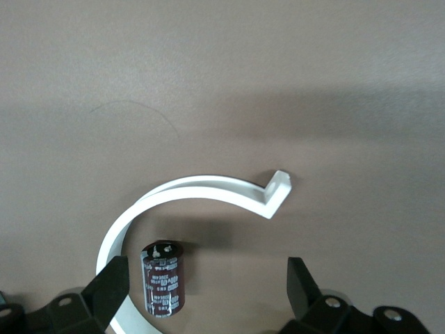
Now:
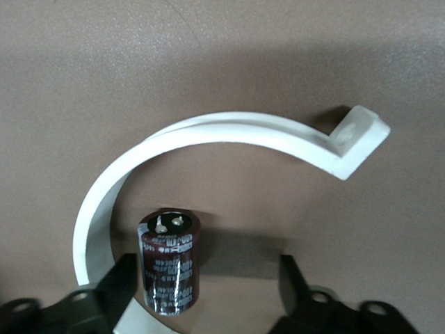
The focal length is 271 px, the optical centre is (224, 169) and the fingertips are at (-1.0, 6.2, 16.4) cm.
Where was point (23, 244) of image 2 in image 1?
[57, 270]
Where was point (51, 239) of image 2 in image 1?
[78, 266]
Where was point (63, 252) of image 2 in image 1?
[86, 276]
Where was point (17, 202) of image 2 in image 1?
[55, 239]
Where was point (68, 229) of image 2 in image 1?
[91, 258]
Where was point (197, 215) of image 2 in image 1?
[181, 244]
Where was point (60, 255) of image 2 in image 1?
[83, 278]
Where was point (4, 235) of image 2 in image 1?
[43, 264]
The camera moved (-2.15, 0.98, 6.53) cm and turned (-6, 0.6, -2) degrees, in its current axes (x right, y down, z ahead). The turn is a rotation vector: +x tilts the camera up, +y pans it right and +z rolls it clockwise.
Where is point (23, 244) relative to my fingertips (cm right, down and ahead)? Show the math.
Match in image 1: (57, 270)
Lens distortion: small
Without the rotation = (57, 270) rotated by (6, -0.6, 2) degrees = (56, 234)
Shift in x = 56 - 23 = 33 px
Pixels from centre = 56 - 224 = -168 px
Depth = (focal length * move right - pixels from centre * move ahead) / shift = (271 * (-2.15) - (-168) * 6.53) / 33 = (-582.65 - (-1097.04)) / 33 = 514.39 / 33 = 15.6 cm
Right of the camera ≈ -11.7 cm
Down from the camera ≈ 4.4 cm
From the fingertips = (right, down, depth) - fingertips = (-11.7, 4.4, 15.6) - (-1.0, 6.2, 16.4) = (-10.7, -1.8, -0.8) cm
Between the fingers? no
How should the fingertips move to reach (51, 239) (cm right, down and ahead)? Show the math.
Match in image 1: (78, 266)
Lens distortion: small
Without the rotation = (78, 266) rotated by (6, -0.6, 2) degrees = (76, 230)
Shift in x = 76 - 51 = 25 px
Pixels from centre = 76 - 224 = -148 px
Depth = (focal length * move right - pixels from centre * move ahead) / shift = (271 * (-2.15) - (-148) * 6.53) / 25 = (-582.65 - (-966.44)) / 25 = 383.79 / 25 = 15.4 cm
Right of the camera = (x - centre x) * depth / focal length = (51 - 224) * 15.4 / 271 = -9.8 cm
Down from the camera = (y - centre y) * depth / focal length = (239 - 169) * 15.4 / 271 = 4.0 cm
From the fingertips = (right, down, depth) - fingertips = (-9.8, 4.0, 15.4) - (-1.0, 6.2, 16.4) = (-8.8, -2.2, -1.0) cm
Between the fingers? no
